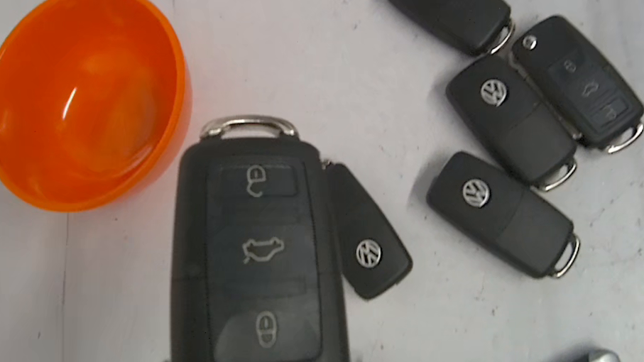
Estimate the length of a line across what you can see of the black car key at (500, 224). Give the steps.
Physical size ≈ 3.2 cm
Opposite edges: (485, 247), (527, 188)
Size in the image = √((527 - 485)² + (247 - 188)²) = 72 px
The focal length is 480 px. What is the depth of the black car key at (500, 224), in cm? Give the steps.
Depth = focal length × physical size / size in the image = 480 × 3.2 / 72 = 21.3 cm
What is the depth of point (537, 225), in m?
0.219
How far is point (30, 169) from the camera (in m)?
0.240
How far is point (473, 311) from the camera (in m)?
0.230
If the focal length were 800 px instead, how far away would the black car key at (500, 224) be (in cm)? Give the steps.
Depth = focal length × physical size / size in the image = 800 × 3.2 / 72 = 35.6 cm
